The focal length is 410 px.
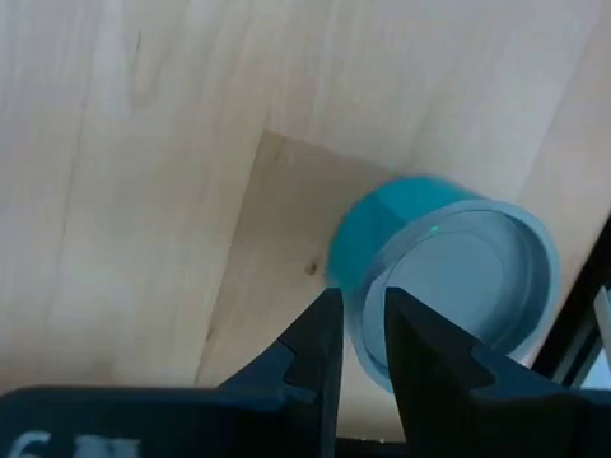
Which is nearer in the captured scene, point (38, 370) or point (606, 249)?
point (38, 370)

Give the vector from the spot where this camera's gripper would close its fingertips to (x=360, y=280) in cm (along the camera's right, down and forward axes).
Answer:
(0.1, -0.6, 0.4)

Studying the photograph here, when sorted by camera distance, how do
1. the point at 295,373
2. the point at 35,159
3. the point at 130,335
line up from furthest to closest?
the point at 130,335 → the point at 35,159 → the point at 295,373

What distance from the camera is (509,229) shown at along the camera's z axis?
4.64 inches

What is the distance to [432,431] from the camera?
0.224ft

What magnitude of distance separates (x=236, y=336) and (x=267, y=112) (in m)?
0.076

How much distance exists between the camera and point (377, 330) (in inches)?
4.55

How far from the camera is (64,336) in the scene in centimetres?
13.1

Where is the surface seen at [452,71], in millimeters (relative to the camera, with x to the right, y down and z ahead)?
(46, -49, 128)

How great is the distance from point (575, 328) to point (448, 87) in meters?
0.121

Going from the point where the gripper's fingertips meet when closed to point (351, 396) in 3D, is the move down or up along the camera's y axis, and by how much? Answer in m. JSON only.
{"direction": "down", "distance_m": 0.046}

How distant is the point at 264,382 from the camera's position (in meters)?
0.059

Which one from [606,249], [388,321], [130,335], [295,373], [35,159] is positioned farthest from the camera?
[606,249]

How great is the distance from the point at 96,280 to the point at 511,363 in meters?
0.115

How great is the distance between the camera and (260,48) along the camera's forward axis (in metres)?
0.115

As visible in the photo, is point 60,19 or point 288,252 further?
point 288,252

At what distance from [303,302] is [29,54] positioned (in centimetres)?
10.5

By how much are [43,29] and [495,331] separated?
0.153 m

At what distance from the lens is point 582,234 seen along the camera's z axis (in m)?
0.160

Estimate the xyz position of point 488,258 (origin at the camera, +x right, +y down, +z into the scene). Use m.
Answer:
(0.056, 0.009, 0.123)

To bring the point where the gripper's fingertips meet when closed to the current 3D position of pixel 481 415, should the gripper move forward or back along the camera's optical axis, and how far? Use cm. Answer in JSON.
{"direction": "back", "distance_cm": 5.8}

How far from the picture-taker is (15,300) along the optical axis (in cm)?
12.4

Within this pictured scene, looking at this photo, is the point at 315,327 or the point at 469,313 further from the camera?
the point at 469,313

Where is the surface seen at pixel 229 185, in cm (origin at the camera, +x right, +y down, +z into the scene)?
(-2.3, -1.3, 12.6)

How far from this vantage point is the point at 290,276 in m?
0.140

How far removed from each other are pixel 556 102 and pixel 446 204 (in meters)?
0.067

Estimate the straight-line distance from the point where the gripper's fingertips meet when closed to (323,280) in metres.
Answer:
0.034
